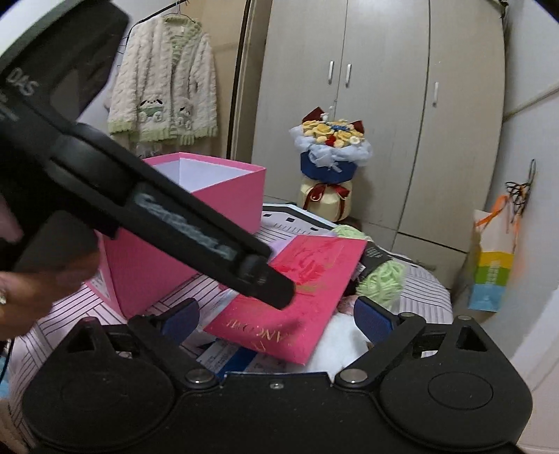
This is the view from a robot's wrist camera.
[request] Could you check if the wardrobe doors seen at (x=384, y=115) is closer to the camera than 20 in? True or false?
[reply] false
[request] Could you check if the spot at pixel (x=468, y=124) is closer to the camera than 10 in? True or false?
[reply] false
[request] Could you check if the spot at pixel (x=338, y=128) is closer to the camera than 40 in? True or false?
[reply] true
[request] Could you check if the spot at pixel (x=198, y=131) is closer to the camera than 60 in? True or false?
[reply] true
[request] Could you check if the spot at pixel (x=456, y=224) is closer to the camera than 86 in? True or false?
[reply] true
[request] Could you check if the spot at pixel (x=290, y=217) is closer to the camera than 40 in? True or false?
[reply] true
